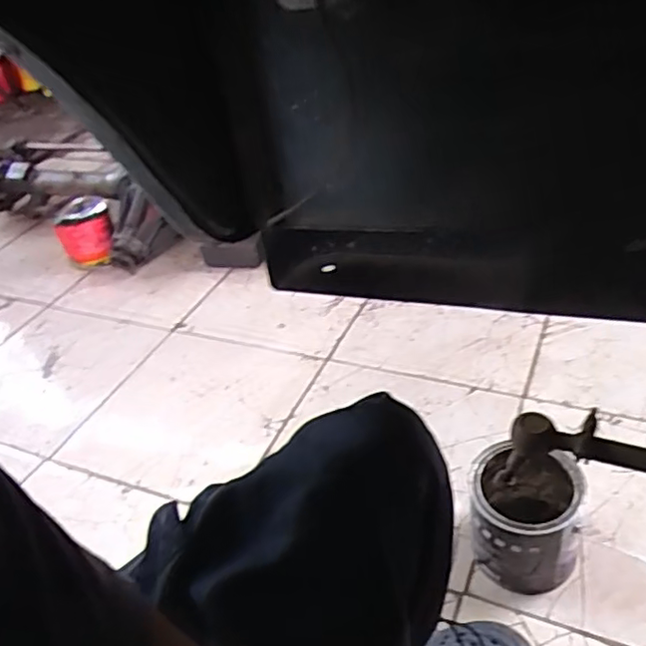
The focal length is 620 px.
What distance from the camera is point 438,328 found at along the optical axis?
1312mm

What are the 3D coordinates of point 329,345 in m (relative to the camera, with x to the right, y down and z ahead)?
(0.014, 0.047, 1.308)

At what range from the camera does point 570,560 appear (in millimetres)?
816

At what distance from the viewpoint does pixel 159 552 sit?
1.380 ft

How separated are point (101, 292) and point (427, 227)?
1.208 m

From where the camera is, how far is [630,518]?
2.988 ft

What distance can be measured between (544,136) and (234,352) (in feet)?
3.319

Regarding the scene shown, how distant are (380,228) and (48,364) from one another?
1091 mm

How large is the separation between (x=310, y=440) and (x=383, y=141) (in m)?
0.220

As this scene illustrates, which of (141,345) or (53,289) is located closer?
(141,345)

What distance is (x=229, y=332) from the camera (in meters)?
1.401

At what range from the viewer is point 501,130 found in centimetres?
42.3

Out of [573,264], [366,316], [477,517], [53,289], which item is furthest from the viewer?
[53,289]

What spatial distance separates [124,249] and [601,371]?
3.653 ft

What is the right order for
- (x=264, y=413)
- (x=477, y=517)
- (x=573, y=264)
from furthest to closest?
(x=264, y=413) → (x=477, y=517) → (x=573, y=264)

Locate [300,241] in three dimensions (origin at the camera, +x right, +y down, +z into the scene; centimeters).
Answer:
(-2.3, -8.3, 64.6)

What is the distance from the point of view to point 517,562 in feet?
2.661

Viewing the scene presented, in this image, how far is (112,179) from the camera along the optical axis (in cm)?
164.9

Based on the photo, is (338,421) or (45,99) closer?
(338,421)

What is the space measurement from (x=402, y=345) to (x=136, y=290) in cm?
67.7

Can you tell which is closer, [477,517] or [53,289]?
[477,517]

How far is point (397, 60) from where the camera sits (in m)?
0.379

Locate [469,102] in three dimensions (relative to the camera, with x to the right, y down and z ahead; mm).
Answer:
(94, -142, 401)
